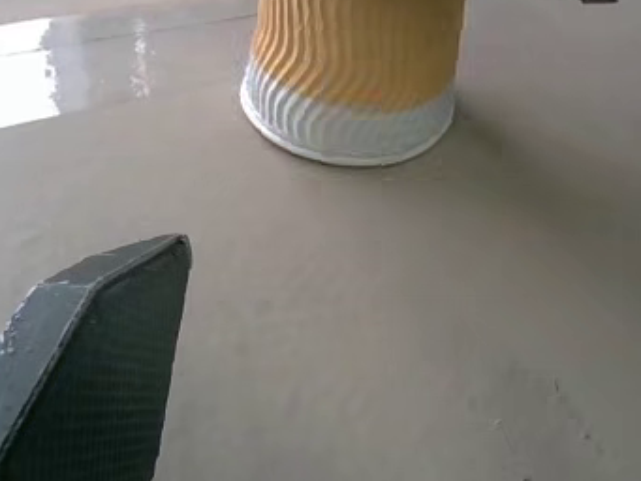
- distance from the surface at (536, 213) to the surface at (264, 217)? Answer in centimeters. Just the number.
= 8.0
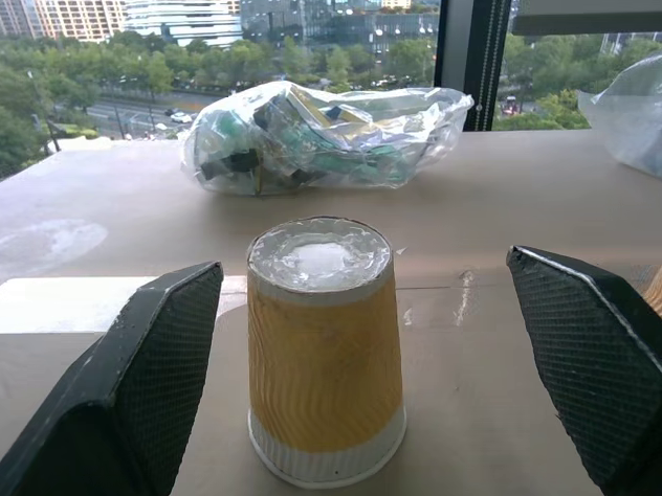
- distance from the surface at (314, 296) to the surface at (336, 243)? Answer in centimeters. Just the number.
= 3.2
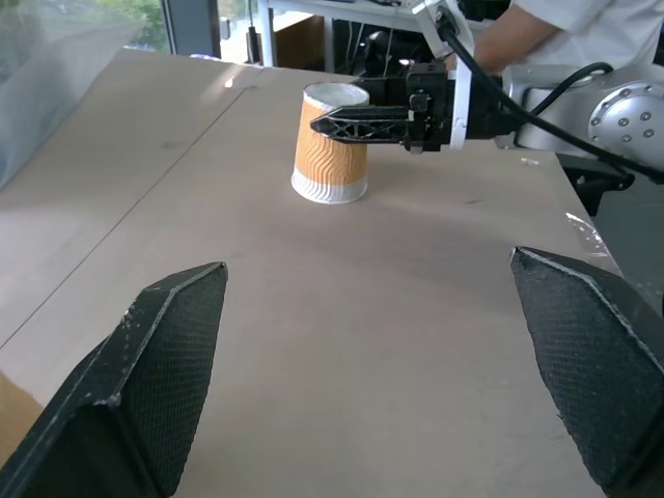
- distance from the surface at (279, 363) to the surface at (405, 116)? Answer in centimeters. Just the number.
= 18.3
